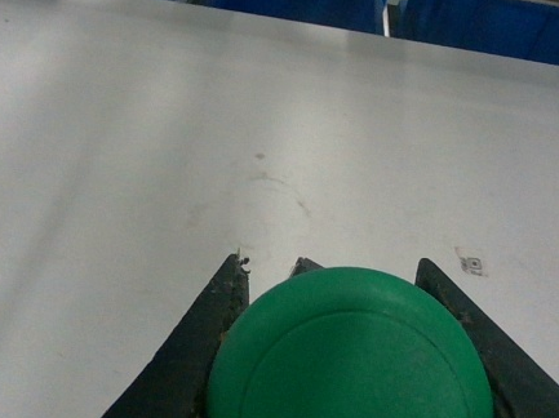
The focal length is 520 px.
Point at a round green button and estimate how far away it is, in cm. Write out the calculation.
Location: (344, 360)
Endpoints: (216, 360), (479, 360)
Size in pixels = 479 - 216 = 263 px
Real size ~ 3.6 cm
Depth = focal length * real size / size in pixels = 520 * 3.6 / 263 = 7.1 cm
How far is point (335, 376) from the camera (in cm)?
6.6
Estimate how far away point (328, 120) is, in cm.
39.9
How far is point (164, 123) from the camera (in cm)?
38.0
